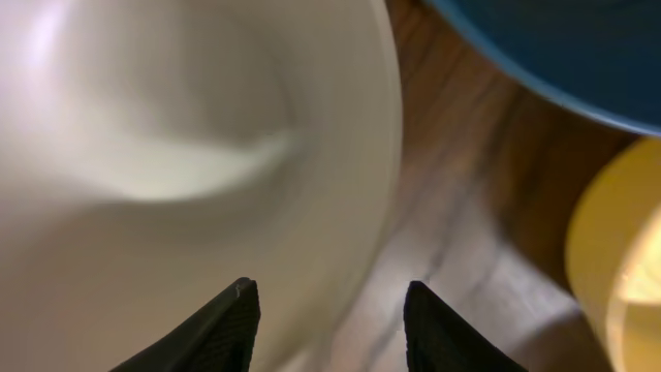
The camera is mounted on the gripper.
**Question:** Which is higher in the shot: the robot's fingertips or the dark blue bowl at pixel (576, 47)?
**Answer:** The dark blue bowl at pixel (576, 47)

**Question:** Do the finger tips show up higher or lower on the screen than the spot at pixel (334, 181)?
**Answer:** Lower

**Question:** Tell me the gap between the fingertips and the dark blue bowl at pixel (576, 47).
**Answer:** About 11.7 cm

